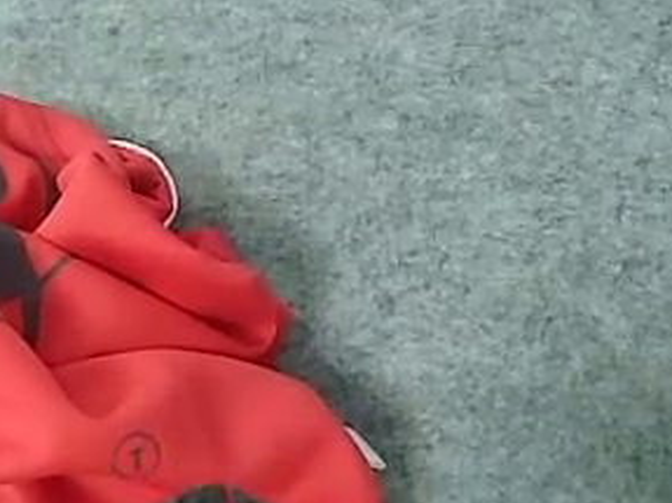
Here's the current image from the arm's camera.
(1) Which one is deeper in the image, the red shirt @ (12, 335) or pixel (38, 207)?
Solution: Pixel (38, 207)
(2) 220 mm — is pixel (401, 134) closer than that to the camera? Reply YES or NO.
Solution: NO
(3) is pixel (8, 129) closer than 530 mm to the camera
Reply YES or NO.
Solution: YES
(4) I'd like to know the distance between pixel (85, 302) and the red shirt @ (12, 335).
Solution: 31 mm
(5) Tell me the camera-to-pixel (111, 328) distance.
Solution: 256 mm
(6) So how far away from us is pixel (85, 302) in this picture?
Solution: 258 mm
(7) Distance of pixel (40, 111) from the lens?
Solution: 335 mm
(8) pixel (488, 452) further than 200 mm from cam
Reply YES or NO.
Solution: YES
